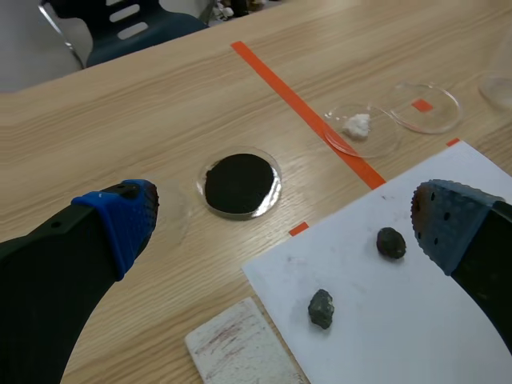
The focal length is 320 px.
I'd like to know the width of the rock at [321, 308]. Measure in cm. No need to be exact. 2
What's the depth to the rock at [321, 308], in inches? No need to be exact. 10
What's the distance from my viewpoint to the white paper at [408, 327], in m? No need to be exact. 0.25
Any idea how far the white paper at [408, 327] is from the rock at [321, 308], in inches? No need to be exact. 3
